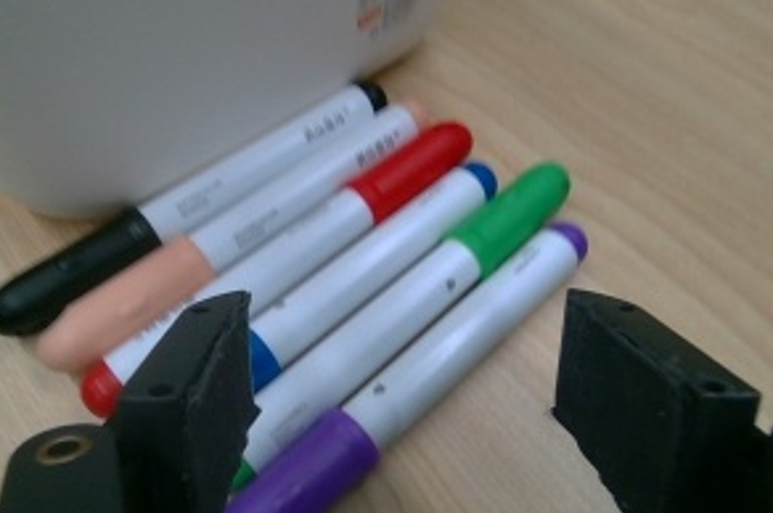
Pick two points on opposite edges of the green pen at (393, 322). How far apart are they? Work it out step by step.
Real span ≈ 1.4 cm
Endpoints: (373, 298), (409, 341)
Span in the image = √((409 - 373)² + (341 - 298)²) = 56 px
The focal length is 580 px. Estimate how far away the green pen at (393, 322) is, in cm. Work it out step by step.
Depth = focal length × real span / span in the image = 580 × 1.4 / 56 = 14.5 cm
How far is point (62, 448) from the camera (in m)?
0.07
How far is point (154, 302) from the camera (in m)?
0.15
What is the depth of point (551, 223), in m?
0.18
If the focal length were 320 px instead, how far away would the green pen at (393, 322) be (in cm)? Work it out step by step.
Depth = focal length × real span / span in the image = 320 × 1.4 / 56 = 8.0 cm
